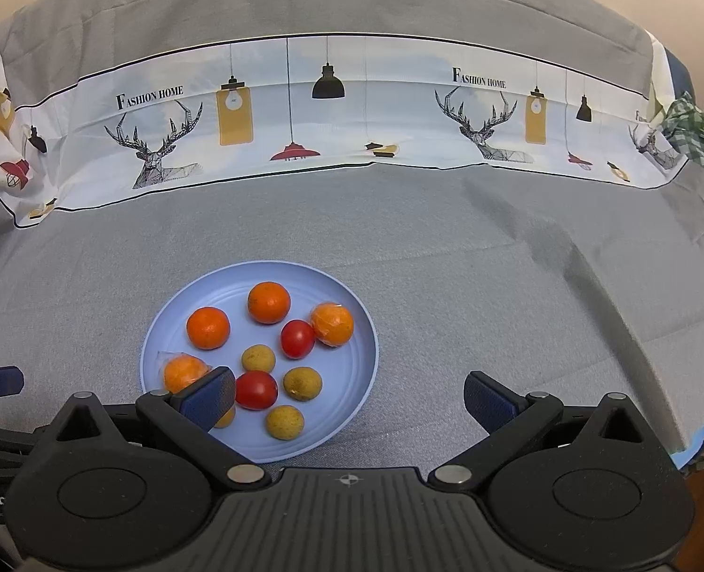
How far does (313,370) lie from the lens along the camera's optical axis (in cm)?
26.6

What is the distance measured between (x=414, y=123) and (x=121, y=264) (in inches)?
22.01

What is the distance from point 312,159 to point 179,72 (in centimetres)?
30.3

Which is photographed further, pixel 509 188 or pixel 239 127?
pixel 239 127

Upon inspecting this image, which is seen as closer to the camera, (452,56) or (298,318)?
(298,318)

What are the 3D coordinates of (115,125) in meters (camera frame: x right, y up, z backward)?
(-0.440, 0.300, -0.497)

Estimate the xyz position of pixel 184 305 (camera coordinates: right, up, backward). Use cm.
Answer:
(-16.2, -1.9, -31.3)

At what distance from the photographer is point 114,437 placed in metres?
0.06

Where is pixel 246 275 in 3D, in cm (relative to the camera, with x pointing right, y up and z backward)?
(-10.6, 1.1, -34.3)

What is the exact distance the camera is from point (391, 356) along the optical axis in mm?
307

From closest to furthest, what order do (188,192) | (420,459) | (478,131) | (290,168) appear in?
(420,459) → (188,192) → (290,168) → (478,131)

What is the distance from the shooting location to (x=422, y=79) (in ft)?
1.89

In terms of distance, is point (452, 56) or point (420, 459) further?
point (452, 56)

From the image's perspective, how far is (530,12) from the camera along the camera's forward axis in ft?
1.69

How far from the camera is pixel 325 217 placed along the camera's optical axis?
0.44 metres

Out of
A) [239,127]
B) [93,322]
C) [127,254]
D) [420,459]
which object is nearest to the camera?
[420,459]

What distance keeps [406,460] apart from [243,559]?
0.753 feet

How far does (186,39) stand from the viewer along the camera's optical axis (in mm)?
451

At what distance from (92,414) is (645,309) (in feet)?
1.74

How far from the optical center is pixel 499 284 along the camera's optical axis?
37.3 centimetres

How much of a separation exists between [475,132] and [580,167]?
0.26 m

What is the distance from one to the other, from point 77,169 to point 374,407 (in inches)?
27.15

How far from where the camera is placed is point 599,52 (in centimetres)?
57.3
